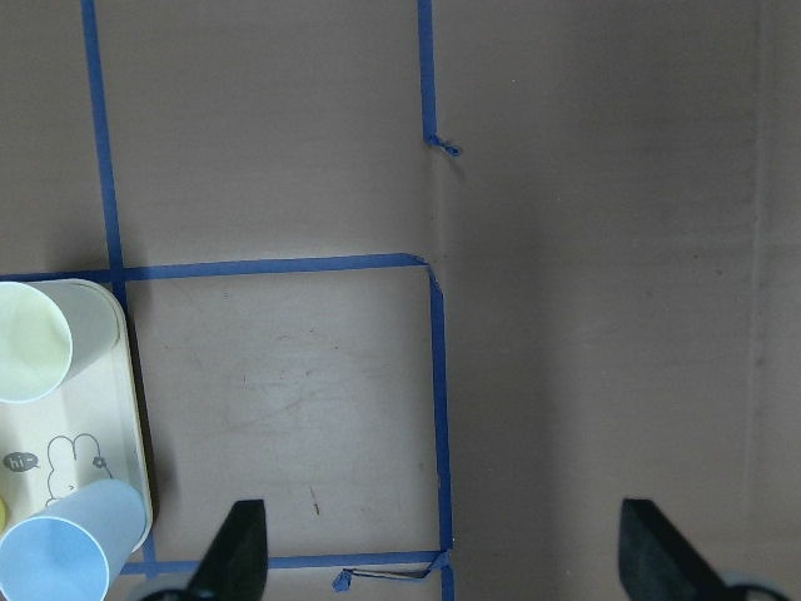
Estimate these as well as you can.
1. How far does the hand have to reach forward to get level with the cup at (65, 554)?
Still 0.257 meters.
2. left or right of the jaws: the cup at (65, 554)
It's left for the cup at (65, 554).
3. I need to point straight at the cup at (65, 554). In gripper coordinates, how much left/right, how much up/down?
Shift 0.270 meters to the left and 0.162 meters down.
